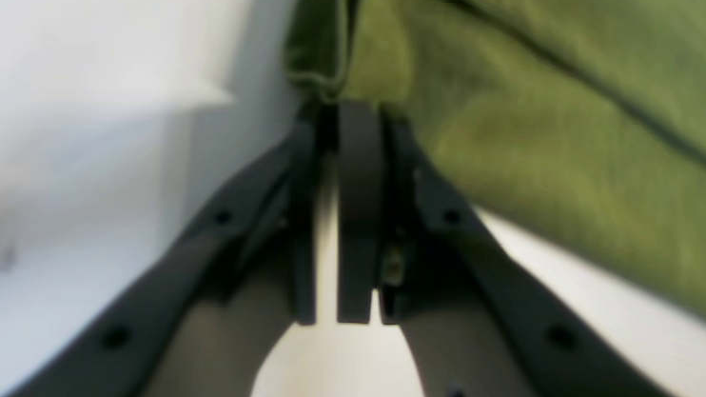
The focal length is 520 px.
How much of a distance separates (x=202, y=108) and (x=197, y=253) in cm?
5.8

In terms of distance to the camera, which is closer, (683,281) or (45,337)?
(45,337)

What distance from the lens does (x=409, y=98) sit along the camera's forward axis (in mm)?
141

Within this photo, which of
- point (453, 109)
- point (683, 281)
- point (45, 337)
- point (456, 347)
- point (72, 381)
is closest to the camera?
point (72, 381)

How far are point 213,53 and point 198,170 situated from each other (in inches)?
1.14

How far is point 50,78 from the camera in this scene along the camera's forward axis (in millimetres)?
109

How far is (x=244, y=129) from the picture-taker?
128 millimetres

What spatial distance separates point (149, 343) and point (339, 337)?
84 mm

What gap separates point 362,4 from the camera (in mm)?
132

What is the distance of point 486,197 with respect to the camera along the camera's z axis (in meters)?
0.16

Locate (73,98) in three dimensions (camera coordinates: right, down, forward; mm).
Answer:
(-61, -22, 111)

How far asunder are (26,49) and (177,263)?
70 mm

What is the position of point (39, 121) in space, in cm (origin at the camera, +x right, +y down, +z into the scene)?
(-6.7, -1.6, 10.8)

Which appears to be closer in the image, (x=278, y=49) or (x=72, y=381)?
(x=72, y=381)

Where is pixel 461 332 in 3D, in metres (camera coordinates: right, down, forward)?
(0.016, 0.019, 0.076)

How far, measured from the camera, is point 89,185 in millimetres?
112

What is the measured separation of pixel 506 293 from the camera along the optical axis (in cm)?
6.9

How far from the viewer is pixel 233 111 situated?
126 millimetres

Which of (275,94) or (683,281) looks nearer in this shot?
(275,94)

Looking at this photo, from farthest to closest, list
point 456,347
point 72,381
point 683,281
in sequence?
point 683,281 → point 456,347 → point 72,381

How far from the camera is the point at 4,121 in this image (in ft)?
0.35

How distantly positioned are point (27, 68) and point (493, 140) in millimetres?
122
